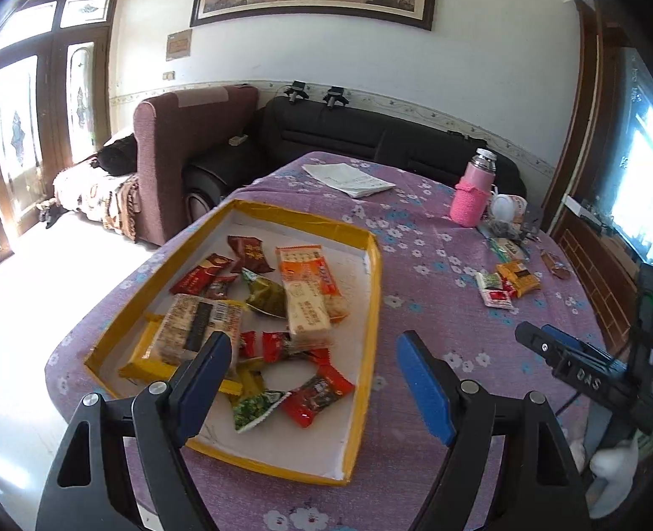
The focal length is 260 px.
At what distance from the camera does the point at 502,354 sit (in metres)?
0.282

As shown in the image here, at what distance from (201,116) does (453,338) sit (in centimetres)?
154.4

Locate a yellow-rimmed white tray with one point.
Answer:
[371,309]

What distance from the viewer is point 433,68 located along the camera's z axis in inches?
49.57

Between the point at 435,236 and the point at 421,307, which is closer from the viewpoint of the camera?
the point at 421,307

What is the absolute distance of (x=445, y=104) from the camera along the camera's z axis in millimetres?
1391

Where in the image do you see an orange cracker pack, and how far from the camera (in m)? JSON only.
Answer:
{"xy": [294, 269], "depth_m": 0.311}

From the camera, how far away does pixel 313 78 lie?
150.6 cm

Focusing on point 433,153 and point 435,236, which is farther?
point 433,153

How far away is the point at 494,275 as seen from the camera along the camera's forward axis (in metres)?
0.392

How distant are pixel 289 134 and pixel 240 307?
5.141 ft

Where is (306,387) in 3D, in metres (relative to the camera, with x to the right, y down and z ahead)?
(-0.016, 0.103, 0.203)

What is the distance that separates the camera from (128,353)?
0.187 m

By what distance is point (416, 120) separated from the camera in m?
1.521

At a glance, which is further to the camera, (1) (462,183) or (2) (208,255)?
(1) (462,183)

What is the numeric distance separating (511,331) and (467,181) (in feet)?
1.141

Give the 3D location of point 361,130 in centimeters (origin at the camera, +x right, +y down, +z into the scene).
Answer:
(22.2, -83.1, 144.8)

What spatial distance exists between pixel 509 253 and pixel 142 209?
172.1 centimetres

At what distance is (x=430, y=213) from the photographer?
573 millimetres
